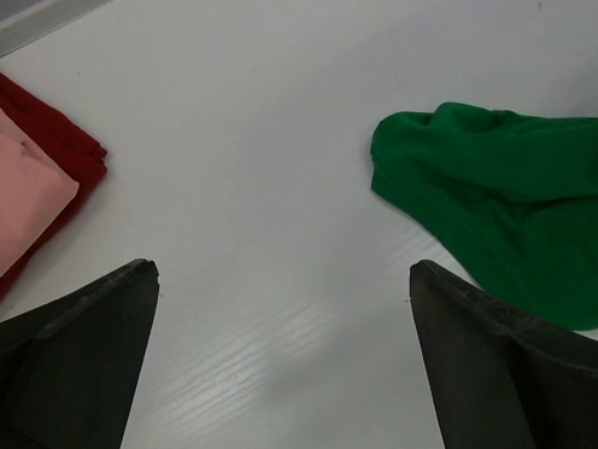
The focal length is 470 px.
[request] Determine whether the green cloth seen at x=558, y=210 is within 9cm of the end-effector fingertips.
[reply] No.
